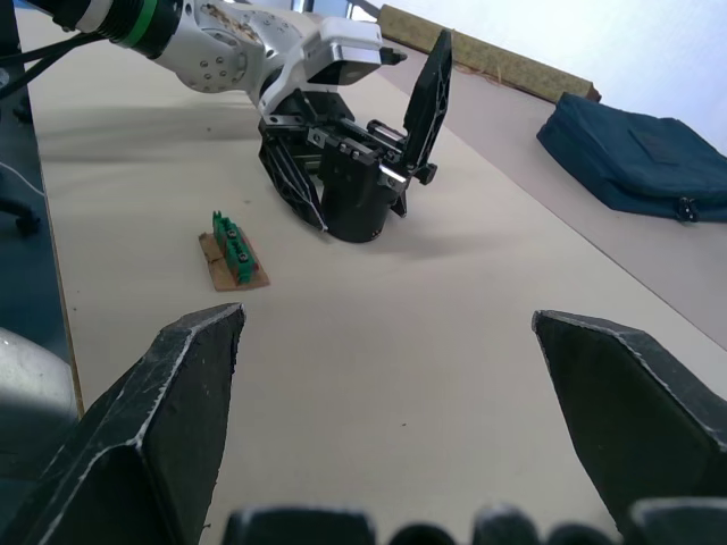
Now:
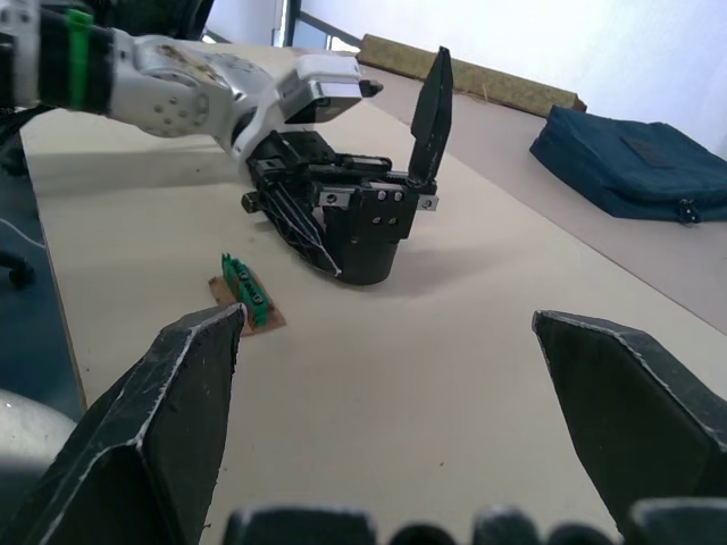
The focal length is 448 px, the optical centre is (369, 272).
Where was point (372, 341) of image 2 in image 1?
[350, 306]
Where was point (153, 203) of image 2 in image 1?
[152, 158]
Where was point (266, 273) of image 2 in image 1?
[255, 233]
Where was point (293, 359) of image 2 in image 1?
[272, 316]
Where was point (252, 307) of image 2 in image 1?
[238, 264]
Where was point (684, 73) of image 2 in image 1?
[705, 69]
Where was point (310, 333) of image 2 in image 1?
[291, 293]
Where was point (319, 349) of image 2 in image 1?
[298, 309]
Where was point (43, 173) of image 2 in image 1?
[47, 120]
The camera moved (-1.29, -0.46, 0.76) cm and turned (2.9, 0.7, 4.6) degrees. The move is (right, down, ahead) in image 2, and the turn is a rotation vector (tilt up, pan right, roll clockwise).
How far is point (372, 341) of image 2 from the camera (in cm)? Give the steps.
In image 1: (350, 306)
Lens distortion: small
Corrected for the turn = (350, 306) rotated by (-2.9, -0.7, -4.6) degrees = (348, 331)
Shift in x = 348 − 372 = -24 px
Pixels from centre = 348 − 369 = -21 px
Depth = (focal length × move right − pixels from centre × move ahead) ÷ shift = (448 × (-1.29) − (-21) × 0.76) ÷ (-24) = (-577.92 − (-15.96)) ÷ (-24) = -561.96 ÷ (-24) = 23.4 cm
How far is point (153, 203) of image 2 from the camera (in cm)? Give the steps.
In image 1: (152, 158)
Lens distortion: small
Corrected for the turn = (152, 158) rotated by (-2.9, -0.7, -4.6) degrees = (140, 199)
Shift in x = 140 − 153 = -13 px
Pixels from centre = 140 − 369 = -229 px
Depth = (focal length × move right − pixels from centre × move ahead) ÷ shift = (448 × (-1.29) − (-229) × 0.76) ÷ (-13) = (-577.92 − (-174.04)) ÷ (-13) = -403.88 ÷ (-13) = 31.1 cm
